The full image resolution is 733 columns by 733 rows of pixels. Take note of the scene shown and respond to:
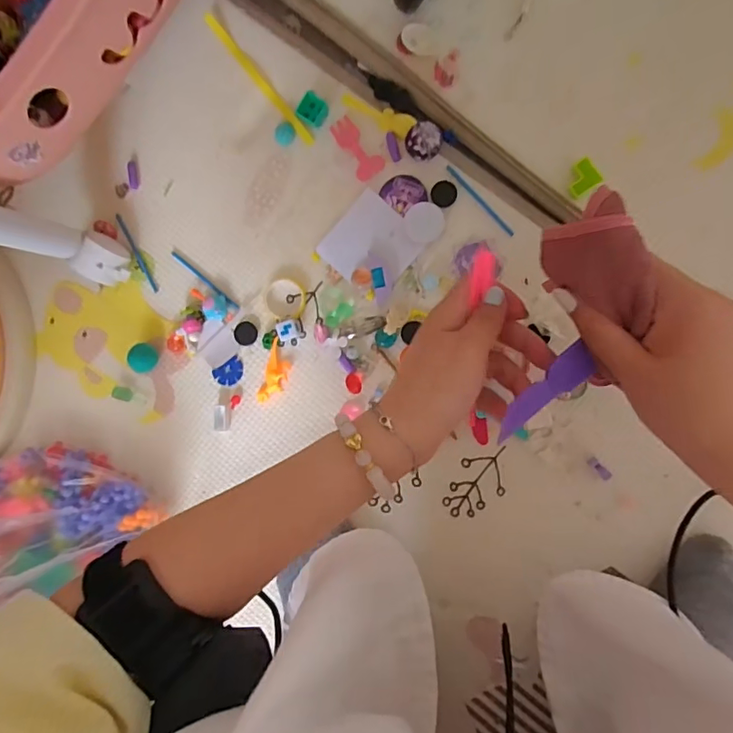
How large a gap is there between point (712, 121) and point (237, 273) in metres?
0.401

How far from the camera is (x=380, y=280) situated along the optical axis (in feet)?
1.411

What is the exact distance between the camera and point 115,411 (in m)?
0.480

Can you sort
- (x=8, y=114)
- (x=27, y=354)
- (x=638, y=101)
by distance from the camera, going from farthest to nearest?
(x=27, y=354), (x=638, y=101), (x=8, y=114)

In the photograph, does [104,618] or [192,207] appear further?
[192,207]

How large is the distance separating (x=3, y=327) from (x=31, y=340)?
0.025m

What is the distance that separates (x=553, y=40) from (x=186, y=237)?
0.347m

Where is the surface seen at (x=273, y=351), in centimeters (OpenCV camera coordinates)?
(-8.1, -1.4, 44.8)

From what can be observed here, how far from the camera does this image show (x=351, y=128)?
42.9 cm

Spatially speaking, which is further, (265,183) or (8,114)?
(265,183)

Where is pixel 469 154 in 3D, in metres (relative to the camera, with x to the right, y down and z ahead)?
(0.085, -0.174, 0.421)

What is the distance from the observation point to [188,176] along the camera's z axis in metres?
0.453

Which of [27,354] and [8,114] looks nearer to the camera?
[8,114]

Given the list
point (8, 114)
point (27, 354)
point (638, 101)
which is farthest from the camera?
point (27, 354)

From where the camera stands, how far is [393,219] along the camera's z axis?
1.413 feet

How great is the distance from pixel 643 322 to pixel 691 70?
0.912ft

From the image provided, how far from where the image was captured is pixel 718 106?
0.398m

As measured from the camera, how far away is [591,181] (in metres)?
0.400

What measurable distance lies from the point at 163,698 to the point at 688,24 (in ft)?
1.850

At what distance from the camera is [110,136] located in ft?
1.494

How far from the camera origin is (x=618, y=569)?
1.404 ft

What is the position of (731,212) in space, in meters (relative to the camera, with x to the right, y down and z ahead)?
(0.282, -0.119, 0.397)

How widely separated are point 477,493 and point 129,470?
0.319m
